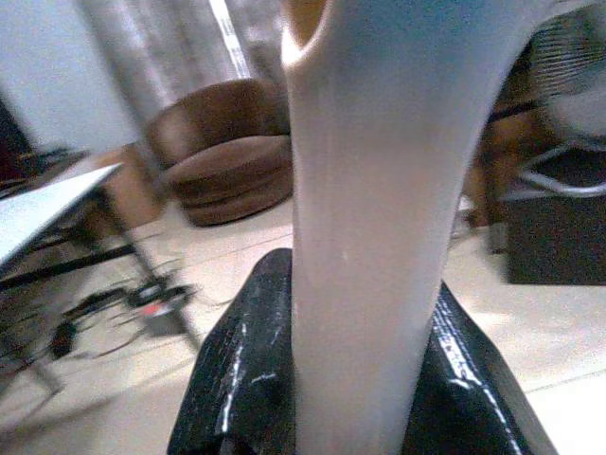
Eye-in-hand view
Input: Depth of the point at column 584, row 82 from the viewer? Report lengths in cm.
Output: 85.2
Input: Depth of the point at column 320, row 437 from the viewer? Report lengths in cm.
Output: 6.5
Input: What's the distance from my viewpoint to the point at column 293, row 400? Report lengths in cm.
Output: 5.9
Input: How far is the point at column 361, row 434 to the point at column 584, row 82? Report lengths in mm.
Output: 1058
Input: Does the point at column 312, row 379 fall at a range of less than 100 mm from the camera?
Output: Yes.
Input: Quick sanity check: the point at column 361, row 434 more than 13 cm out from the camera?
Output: No.
